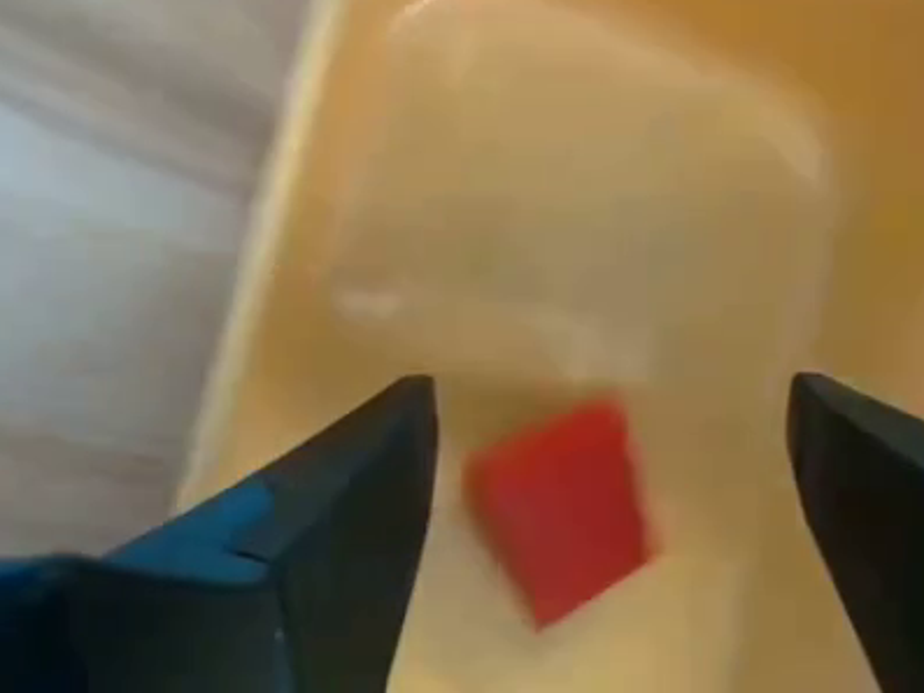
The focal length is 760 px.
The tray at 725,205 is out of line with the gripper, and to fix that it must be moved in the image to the left.
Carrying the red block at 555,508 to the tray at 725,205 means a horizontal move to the right in the frame.
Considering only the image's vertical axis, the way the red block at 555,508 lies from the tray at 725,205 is down.
